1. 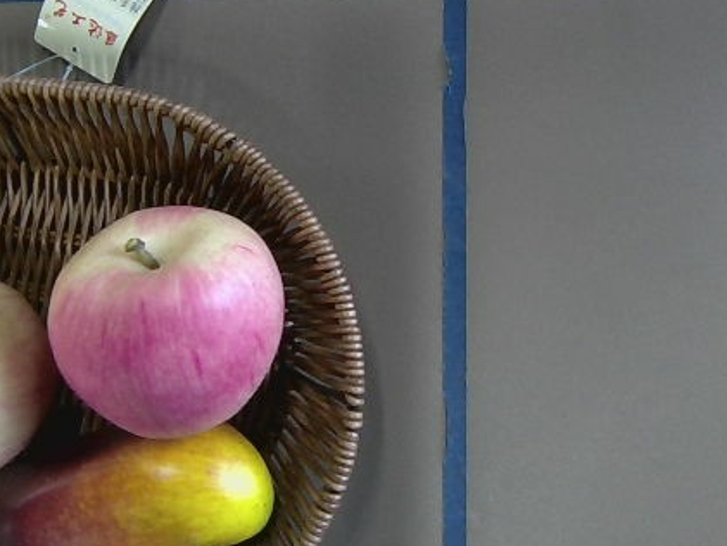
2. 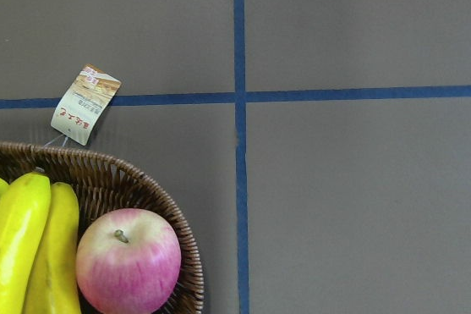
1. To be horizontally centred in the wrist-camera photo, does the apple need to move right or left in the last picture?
right
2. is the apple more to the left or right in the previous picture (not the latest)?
left
